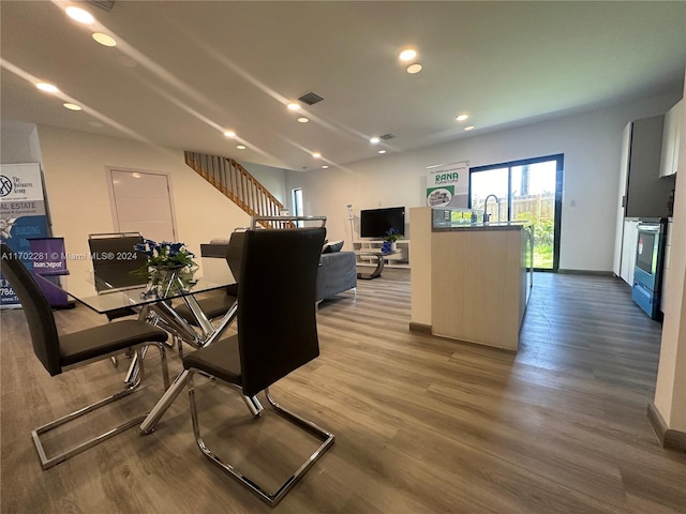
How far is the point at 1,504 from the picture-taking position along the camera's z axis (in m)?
1.05

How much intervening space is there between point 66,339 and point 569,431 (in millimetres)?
2591

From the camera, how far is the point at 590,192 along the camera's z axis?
4398mm

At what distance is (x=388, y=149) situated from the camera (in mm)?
5945

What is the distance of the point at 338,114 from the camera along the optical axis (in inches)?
152

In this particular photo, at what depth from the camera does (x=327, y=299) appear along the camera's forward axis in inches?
151

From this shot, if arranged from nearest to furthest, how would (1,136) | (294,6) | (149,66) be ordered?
(294,6)
(149,66)
(1,136)

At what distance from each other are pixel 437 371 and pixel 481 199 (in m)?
4.68

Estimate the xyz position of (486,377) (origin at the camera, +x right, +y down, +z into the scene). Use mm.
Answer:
(939, 791, 1777)

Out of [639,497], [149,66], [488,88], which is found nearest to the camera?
[639,497]

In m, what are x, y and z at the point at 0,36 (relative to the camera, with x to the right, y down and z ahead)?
(-2.65, -1.70, 2.09)

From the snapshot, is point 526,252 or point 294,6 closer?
point 294,6

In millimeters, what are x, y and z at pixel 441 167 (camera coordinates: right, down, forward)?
(2033, -1855, 5613)

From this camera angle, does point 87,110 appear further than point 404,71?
Yes

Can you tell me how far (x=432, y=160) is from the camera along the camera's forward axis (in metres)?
5.91

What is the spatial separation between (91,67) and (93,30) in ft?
2.25

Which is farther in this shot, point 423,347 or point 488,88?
point 488,88

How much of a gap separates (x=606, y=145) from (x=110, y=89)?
674cm

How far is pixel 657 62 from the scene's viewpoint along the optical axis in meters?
2.85

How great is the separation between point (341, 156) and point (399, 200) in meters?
1.72

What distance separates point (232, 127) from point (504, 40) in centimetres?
369

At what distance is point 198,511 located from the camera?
100cm

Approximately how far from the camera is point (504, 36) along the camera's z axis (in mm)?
2342
